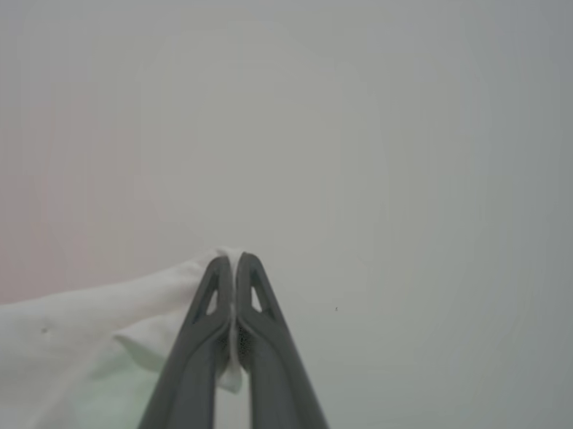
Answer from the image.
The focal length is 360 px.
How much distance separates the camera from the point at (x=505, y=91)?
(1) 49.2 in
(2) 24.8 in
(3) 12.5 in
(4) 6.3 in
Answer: (3)
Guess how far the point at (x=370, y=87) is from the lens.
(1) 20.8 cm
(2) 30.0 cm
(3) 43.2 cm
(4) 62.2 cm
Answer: (2)
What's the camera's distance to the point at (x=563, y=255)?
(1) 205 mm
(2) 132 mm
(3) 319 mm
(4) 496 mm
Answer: (3)
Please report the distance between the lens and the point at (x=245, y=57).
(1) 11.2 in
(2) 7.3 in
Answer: (1)
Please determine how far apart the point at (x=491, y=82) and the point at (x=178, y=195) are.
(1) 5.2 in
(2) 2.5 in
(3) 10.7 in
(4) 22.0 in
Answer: (3)
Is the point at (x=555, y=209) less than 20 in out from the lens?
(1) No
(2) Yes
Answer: (2)
